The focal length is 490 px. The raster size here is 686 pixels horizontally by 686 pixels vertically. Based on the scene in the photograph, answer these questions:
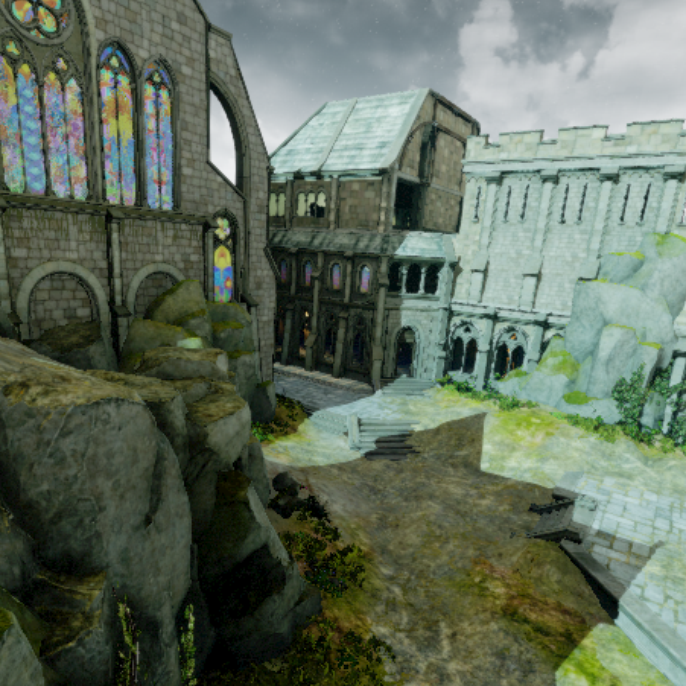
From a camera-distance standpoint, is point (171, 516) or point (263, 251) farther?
point (263, 251)

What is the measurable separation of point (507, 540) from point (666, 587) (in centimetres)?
510

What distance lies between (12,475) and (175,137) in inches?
878

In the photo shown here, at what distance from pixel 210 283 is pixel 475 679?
22.6 metres

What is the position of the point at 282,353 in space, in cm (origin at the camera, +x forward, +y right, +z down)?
(3883, -493, 97)

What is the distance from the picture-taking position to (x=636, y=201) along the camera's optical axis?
28.8m

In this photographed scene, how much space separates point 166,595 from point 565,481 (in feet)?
61.9

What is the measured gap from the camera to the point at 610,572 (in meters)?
15.5

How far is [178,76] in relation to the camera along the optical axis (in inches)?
988

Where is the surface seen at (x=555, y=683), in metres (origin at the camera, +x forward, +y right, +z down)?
(12.30, 5.61, 9.01)

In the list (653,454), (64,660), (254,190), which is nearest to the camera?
(64,660)

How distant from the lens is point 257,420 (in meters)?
26.7

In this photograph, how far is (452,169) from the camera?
42.1 metres

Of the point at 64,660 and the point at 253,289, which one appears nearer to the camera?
the point at 64,660

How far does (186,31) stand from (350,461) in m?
22.9

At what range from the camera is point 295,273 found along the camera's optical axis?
3795 centimetres

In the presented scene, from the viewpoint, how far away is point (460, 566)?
17.0 m

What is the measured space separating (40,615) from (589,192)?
32.6 m

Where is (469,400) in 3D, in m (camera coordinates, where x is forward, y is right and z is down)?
(31.36, 8.06, 3.82)

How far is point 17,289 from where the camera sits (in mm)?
19803

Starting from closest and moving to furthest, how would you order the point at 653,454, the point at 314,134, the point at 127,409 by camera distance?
1. the point at 127,409
2. the point at 653,454
3. the point at 314,134

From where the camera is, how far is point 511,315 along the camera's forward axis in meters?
32.6

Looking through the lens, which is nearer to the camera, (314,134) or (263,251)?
(263,251)
